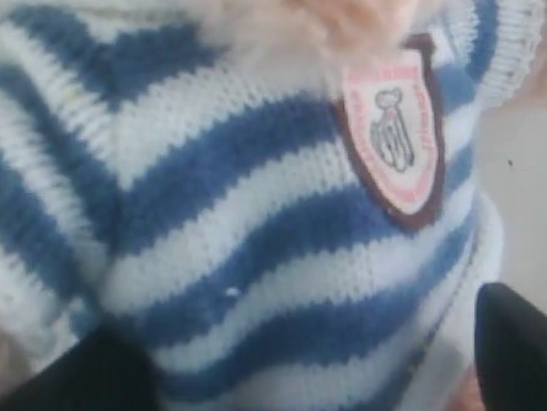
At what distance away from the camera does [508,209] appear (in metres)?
0.224

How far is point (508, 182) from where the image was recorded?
221mm

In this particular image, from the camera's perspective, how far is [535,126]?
0.216 meters

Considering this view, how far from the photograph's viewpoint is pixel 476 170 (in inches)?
8.49

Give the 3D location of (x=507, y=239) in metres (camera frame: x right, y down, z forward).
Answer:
(0.089, 0.013, 0.228)

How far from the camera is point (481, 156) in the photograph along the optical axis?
0.215 meters

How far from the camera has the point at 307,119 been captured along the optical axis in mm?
92

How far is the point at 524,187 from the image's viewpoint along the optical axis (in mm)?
223

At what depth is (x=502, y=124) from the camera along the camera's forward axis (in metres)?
0.213

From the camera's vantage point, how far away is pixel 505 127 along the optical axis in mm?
214

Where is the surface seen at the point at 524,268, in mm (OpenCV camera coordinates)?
(98, 25, 234)
